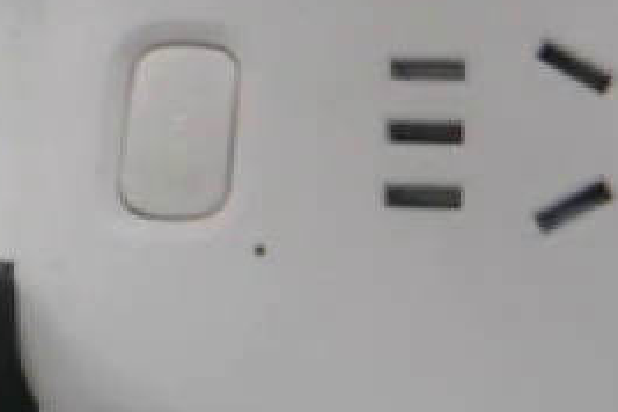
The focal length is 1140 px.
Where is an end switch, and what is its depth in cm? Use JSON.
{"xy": [179, 128], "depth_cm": 11.5}
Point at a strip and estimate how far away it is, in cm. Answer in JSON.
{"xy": [396, 276], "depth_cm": 10.8}
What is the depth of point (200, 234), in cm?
11.2
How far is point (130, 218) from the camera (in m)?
0.113
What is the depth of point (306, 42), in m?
0.116
